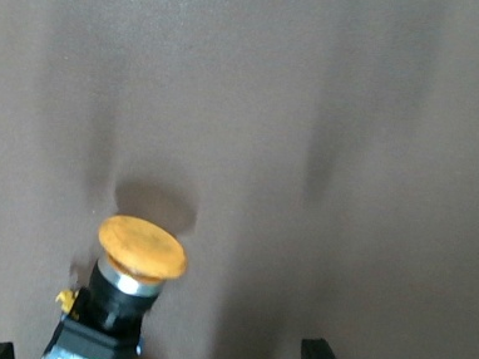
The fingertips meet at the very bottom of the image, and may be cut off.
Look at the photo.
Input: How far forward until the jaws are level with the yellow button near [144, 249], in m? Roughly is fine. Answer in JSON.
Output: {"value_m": 0.03}
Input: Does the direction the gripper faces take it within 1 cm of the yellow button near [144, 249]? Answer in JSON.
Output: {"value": false}
